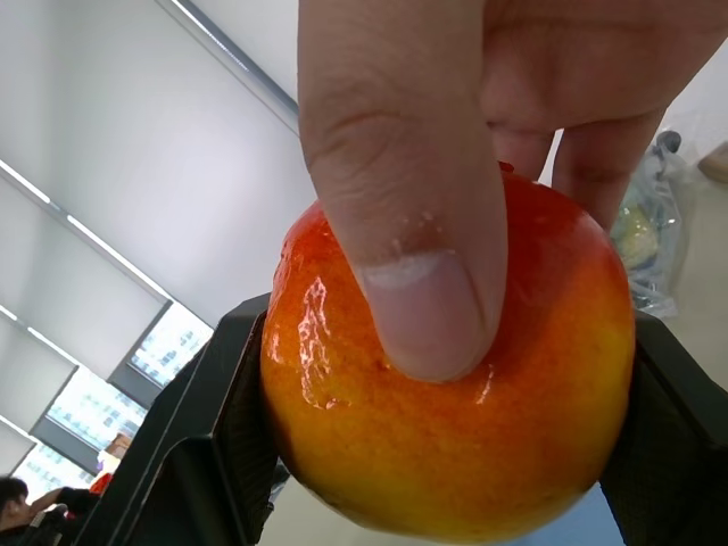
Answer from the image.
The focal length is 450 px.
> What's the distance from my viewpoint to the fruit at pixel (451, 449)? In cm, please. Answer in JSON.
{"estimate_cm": 5.9}
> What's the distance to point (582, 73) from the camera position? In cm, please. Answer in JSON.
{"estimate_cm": 10.2}
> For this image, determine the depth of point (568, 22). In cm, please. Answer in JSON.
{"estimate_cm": 9.3}
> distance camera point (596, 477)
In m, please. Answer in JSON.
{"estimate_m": 0.066}
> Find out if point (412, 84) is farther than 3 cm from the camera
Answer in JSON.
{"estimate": true}
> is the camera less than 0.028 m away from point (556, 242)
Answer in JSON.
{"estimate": false}
